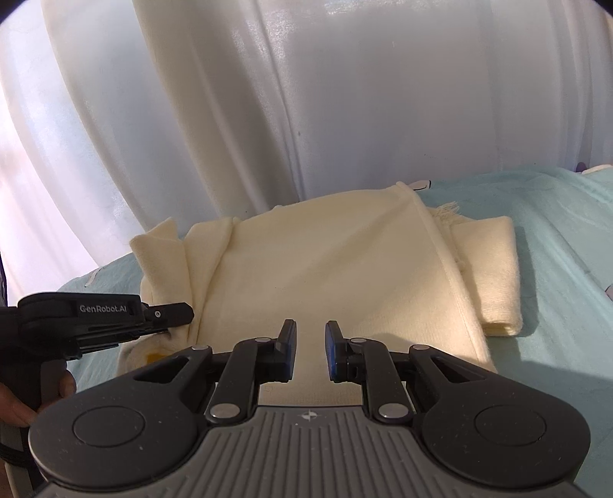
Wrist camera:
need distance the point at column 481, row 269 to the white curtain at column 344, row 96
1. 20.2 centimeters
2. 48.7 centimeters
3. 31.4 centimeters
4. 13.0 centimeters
3

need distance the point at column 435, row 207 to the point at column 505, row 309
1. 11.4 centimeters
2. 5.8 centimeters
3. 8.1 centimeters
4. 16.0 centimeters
4

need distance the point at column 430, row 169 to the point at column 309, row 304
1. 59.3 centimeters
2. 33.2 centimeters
2

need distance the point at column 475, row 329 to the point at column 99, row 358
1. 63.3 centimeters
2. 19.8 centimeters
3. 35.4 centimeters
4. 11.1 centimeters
3

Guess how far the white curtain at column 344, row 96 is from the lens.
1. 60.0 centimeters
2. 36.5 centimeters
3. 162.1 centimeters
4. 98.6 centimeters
2

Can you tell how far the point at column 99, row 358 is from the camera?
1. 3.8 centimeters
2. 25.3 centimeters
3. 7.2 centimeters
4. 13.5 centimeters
2

